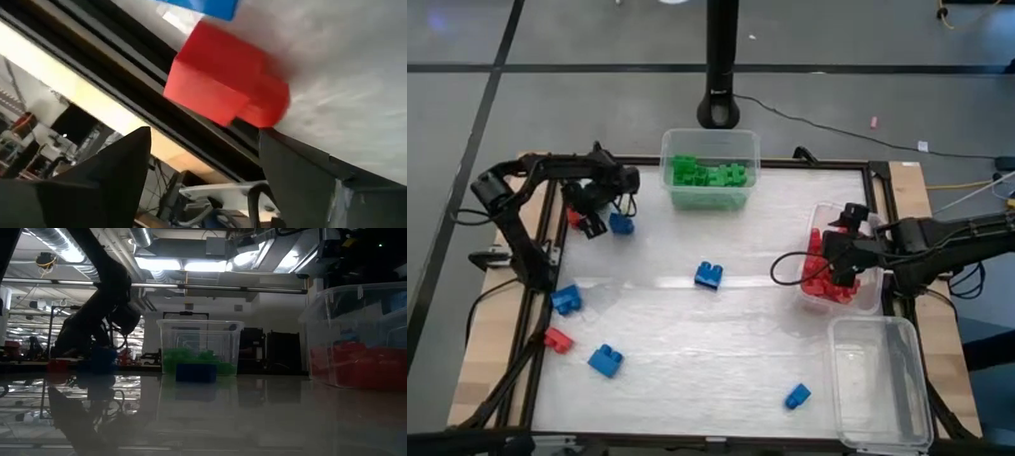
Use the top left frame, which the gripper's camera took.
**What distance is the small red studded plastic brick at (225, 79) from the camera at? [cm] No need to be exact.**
Its depth is about 10 centimeters.

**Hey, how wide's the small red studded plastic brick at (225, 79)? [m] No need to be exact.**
0.06 meters wide.

